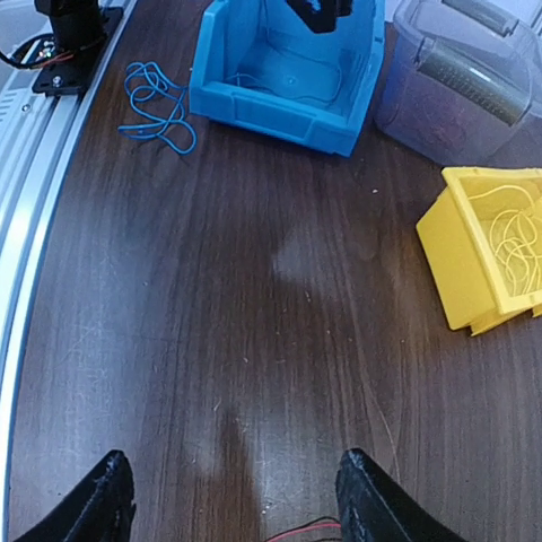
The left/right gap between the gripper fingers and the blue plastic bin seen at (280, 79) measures 0.055 metres right.
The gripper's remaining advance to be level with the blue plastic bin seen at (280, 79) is 0.384 metres.
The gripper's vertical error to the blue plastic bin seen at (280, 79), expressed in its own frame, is 0.124 metres up.
